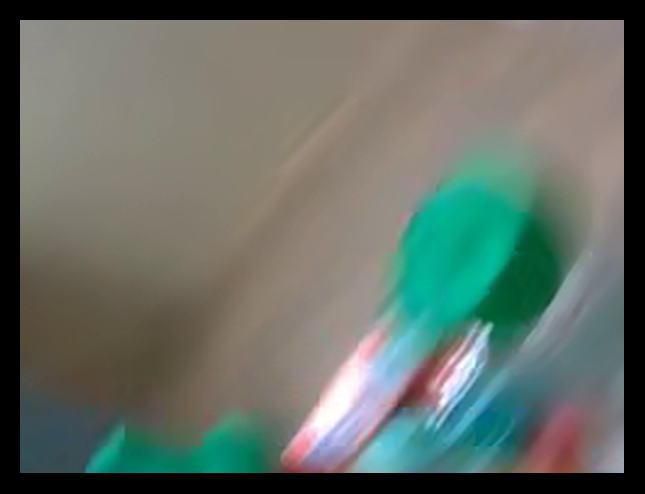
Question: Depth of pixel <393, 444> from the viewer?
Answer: 39.2cm.

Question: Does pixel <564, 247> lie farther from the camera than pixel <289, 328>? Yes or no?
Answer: No.

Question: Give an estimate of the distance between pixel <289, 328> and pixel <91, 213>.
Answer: 42.2cm.

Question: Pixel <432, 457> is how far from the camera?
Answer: 37.3cm.

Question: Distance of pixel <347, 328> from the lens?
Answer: 56.6cm.

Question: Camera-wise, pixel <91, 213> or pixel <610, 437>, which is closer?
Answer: Pixel <610, 437>.

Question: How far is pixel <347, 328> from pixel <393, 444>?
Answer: 17.9cm.

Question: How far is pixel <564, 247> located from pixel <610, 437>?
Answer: 8.6cm.

